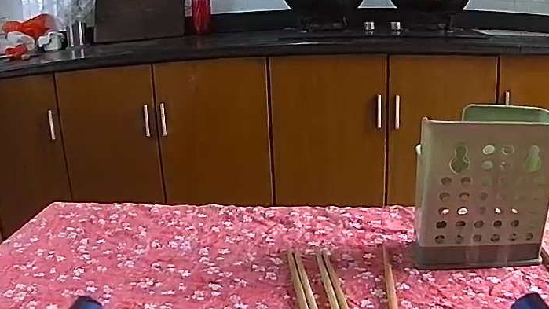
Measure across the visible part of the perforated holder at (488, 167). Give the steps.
Physical size ≈ 15.3 cm
Opposite edges: (486, 265), (493, 105)
Size in the image = √((493 - 486)² + (265 - 105)²) = 160 px
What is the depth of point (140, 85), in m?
1.510
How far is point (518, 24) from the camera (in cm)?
199.1
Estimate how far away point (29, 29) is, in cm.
188.8
